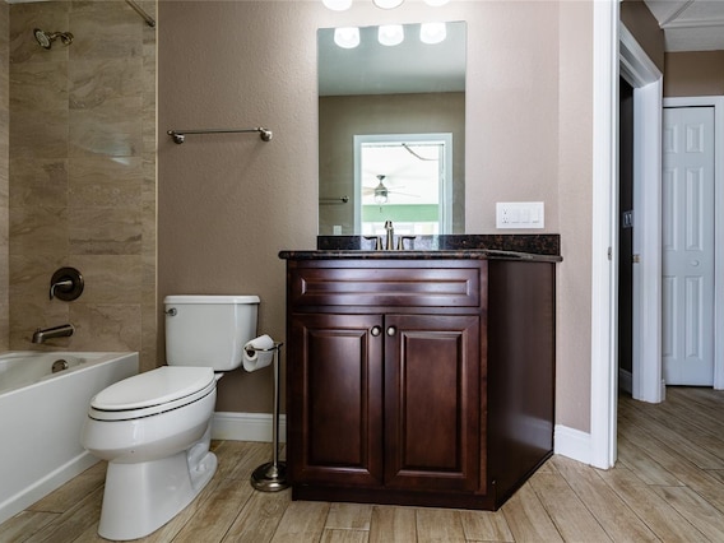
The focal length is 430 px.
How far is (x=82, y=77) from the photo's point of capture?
2147 millimetres

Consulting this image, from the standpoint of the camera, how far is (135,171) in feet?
6.90

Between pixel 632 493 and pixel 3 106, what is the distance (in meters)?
3.26

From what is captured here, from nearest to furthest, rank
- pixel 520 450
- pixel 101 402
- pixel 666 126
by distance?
pixel 101 402 < pixel 520 450 < pixel 666 126

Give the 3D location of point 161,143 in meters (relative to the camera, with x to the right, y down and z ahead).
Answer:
(-0.97, -0.62, 2.10)

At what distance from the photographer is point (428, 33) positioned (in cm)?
197

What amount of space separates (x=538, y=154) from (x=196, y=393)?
1.69m

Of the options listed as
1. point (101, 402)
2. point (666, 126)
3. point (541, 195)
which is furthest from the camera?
point (666, 126)

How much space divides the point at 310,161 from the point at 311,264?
2.47ft

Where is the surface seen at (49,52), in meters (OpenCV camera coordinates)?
(-1.55, -1.09, 2.17)

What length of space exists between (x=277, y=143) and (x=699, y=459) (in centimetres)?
228

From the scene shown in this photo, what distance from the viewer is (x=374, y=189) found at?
79.5 inches

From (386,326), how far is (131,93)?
173 cm

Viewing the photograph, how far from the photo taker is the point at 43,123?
218cm

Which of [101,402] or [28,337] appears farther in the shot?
[28,337]

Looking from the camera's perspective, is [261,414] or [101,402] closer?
[101,402]

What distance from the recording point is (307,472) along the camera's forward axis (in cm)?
146

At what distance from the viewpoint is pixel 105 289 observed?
2.13 m

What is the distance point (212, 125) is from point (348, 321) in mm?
1266

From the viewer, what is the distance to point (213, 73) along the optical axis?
2064 mm

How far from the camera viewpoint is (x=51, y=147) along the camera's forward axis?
217 cm

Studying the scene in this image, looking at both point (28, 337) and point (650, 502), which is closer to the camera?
point (650, 502)

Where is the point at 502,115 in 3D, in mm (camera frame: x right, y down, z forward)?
(634, -701, 1927)
